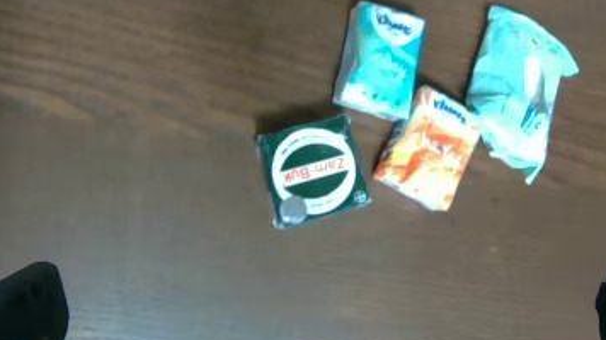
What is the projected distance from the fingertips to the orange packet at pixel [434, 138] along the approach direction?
25.7 cm.
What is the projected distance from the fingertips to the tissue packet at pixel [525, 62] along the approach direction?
30.2 cm.
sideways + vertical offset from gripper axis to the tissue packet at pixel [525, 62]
Right: 14.3 cm, then down: 8.0 cm.
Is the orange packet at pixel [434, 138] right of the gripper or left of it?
Right.
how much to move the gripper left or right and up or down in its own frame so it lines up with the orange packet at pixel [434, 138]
Right: 7.2 cm, then down: 11.8 cm.
